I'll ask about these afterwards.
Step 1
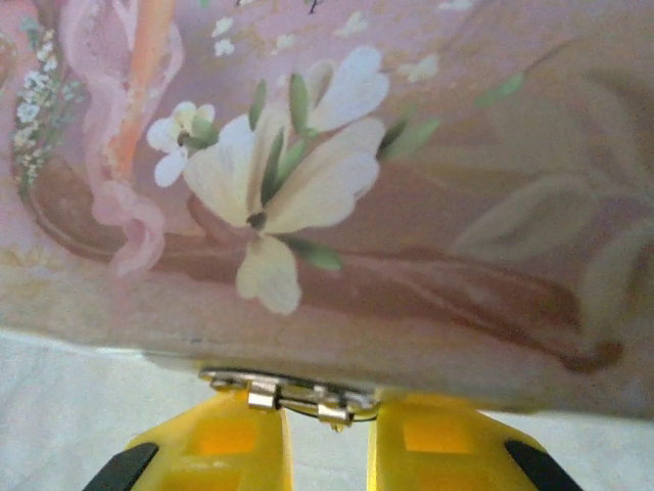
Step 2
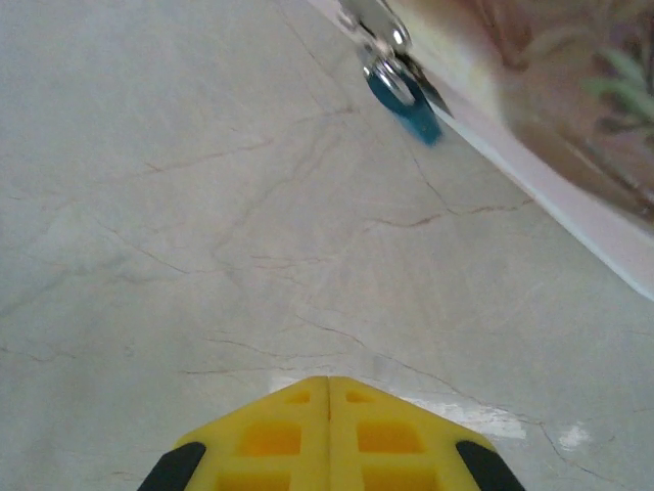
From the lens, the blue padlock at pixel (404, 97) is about 14.3 centimeters away.
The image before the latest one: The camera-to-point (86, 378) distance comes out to 29.1 centimeters.
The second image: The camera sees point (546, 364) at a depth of 15.1 centimeters.
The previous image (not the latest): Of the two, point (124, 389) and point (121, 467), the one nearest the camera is point (121, 467).
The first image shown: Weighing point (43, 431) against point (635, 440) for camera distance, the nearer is point (635, 440).
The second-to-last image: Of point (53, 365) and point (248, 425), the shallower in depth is point (248, 425).
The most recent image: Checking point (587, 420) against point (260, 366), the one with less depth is point (587, 420).
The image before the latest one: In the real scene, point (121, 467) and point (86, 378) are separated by 28.1 centimeters, point to point.
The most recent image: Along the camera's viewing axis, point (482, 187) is 15.1 centimeters out.
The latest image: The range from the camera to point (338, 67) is 16.2 centimeters.
